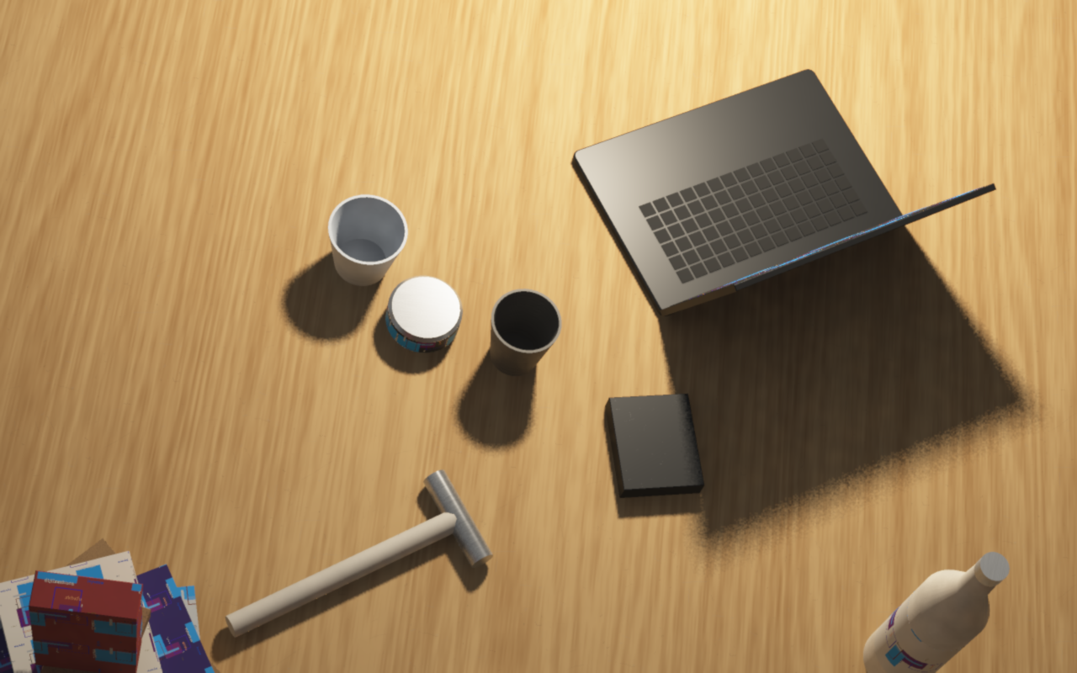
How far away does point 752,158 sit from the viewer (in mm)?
2590

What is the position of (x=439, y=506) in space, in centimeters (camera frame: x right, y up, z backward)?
(-10.8, -18.5, -231.3)

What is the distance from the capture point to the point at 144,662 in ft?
6.875

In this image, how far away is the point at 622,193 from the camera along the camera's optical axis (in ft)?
8.319

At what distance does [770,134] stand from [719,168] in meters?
0.087

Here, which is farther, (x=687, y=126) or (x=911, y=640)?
(x=687, y=126)

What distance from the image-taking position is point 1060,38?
2770mm

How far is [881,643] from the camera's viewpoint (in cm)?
228.2

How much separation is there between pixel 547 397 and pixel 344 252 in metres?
0.288

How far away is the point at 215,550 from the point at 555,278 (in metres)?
0.517

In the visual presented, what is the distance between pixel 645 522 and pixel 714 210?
0.411 m

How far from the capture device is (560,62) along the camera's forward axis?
2618 millimetres

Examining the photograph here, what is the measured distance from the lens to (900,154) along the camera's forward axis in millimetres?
2645

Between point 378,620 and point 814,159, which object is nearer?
point 378,620

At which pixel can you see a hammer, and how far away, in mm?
(374,558), 2265 mm

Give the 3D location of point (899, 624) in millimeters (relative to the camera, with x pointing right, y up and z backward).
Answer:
(379, -302, -2227)

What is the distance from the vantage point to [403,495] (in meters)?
2.330

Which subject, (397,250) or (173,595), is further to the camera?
(397,250)
